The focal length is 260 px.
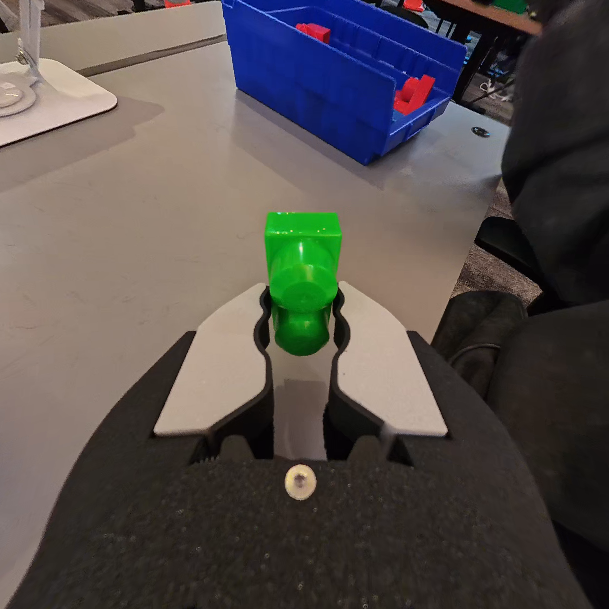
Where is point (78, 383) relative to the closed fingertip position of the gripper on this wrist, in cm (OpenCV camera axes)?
(-15.6, 6.5, 3.5)

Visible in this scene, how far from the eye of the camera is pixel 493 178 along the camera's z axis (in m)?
0.393

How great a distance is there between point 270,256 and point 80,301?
19.5 cm

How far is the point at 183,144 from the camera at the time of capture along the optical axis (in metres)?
0.327

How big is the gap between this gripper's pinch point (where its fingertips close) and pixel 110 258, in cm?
19.7

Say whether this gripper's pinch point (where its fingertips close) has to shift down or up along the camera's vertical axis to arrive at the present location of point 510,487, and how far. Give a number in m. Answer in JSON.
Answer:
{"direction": "down", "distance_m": 0.047}

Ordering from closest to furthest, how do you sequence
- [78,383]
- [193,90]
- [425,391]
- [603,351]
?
[425,391] → [78,383] → [603,351] → [193,90]

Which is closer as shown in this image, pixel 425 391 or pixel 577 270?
pixel 425 391

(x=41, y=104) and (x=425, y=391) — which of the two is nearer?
(x=425, y=391)

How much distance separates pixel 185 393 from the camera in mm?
70

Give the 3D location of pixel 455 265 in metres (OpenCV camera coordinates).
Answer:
(0.170, -0.044, 0.289)

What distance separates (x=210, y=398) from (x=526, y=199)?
41.0cm

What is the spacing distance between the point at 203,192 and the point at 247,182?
0.053m

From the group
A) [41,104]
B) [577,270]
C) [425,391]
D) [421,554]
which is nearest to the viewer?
[421,554]

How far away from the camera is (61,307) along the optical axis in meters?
0.203

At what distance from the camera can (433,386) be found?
7.2 cm

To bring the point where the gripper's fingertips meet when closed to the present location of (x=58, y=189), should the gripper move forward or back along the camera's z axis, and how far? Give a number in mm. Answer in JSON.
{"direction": "forward", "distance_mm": 118}

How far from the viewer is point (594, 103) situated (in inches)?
9.33

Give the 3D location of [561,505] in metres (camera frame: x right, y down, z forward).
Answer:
(0.175, 0.137, 0.174)

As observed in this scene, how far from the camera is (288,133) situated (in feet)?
1.232

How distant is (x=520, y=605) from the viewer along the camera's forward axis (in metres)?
0.036

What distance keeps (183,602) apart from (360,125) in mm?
403

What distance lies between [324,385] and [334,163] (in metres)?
0.302

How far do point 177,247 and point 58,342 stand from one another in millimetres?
117

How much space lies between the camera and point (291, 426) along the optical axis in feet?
0.606

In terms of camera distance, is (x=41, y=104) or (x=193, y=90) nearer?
(x=41, y=104)

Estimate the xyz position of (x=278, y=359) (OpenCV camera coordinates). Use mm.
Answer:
(-21, 44, 208)
